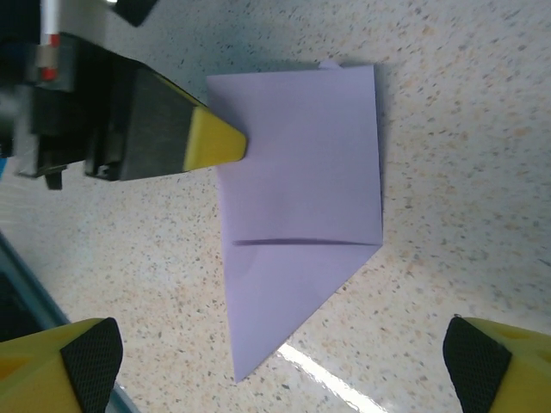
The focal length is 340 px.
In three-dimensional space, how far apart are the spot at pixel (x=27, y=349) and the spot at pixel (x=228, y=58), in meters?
0.276 meters
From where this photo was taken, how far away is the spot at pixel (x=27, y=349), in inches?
2.8 inches
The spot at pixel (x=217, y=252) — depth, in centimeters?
25.9 centimeters
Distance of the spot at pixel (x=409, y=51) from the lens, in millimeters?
202 millimeters
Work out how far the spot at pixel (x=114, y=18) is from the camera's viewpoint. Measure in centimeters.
43.8 centimeters
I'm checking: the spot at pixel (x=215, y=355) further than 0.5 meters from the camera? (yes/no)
no
